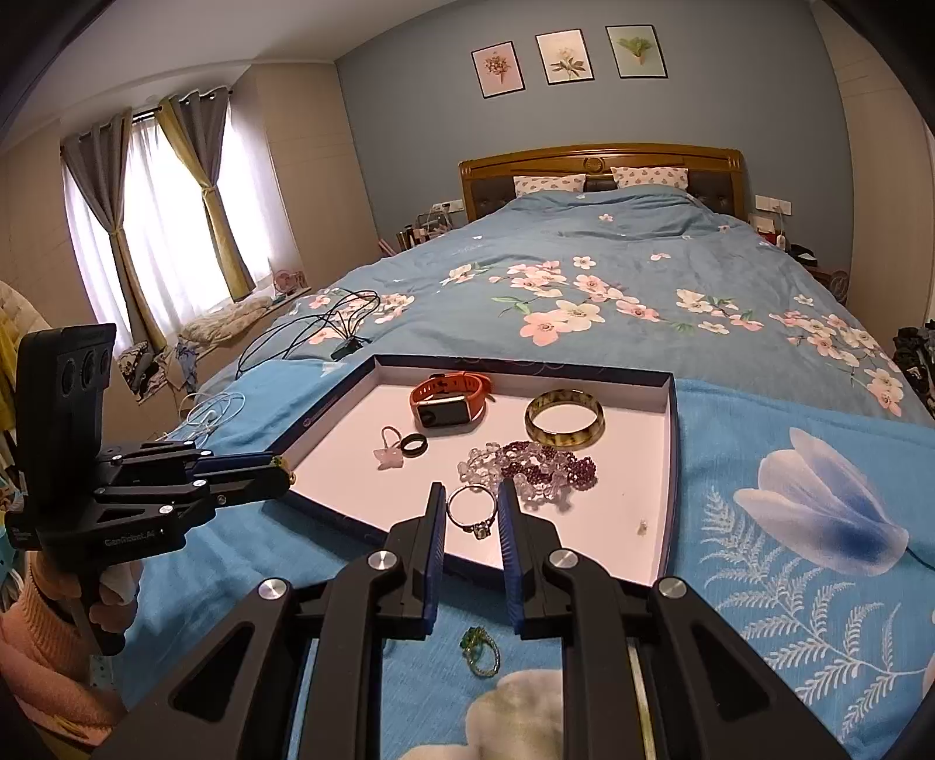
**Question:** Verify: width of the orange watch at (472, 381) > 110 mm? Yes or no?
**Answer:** No.

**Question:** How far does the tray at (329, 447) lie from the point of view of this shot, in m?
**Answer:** Approx. 0.309 m.

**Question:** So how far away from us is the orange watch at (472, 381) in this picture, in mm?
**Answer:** Approx. 327 mm.

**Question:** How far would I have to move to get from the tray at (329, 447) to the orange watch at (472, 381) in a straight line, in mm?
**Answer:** Approx. 145 mm.

